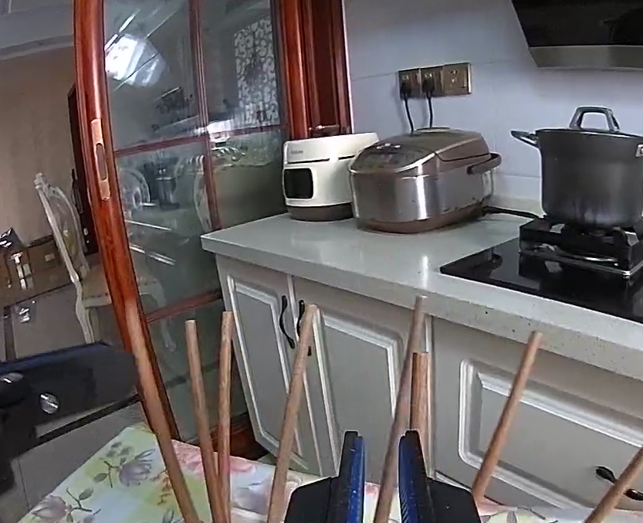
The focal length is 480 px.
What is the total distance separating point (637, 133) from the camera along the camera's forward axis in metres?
0.86

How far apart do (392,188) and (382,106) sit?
1.895ft

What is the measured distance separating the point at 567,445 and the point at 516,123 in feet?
2.73

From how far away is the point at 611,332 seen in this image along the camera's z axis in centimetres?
48.2

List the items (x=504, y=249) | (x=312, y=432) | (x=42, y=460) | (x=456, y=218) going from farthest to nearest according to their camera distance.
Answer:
1. (x=42, y=460)
2. (x=312, y=432)
3. (x=456, y=218)
4. (x=504, y=249)

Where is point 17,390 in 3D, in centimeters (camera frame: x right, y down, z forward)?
(-8.2, 3.0, 10.5)

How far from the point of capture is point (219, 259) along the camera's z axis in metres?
1.30

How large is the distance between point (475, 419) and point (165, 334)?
3.486 ft

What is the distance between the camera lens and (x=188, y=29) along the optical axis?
4.358ft

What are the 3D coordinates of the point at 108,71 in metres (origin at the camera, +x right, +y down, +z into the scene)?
(-0.617, -0.561, 1.203)

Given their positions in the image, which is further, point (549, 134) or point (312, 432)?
point (312, 432)

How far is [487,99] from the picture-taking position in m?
1.16

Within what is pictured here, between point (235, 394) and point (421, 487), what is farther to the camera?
point (235, 394)

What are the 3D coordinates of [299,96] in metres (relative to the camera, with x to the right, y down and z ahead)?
(-0.082, -0.563, 1.559)

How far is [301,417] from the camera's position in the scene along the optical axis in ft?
3.86

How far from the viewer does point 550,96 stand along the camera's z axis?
101.1 centimetres

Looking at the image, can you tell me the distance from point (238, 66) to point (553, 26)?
38.86 inches

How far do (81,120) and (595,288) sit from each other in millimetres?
1265

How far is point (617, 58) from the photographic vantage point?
773 mm

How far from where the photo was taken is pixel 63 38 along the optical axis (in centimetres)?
401.6

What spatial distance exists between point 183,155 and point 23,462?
145.2 centimetres

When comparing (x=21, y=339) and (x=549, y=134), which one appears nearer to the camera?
(x=549, y=134)

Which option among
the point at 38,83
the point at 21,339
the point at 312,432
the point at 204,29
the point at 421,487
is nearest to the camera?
the point at 421,487
